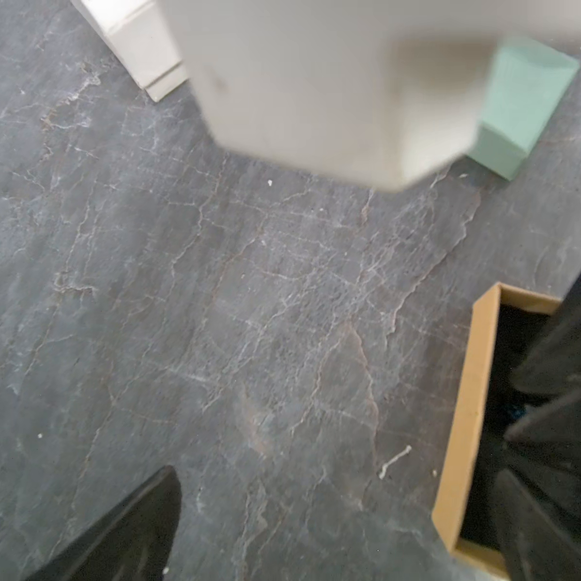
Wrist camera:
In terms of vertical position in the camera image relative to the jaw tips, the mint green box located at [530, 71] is further up.
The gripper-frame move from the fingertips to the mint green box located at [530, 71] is 8 cm to the right, 10 cm up and 10 cm forward.
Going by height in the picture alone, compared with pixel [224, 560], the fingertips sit higher.
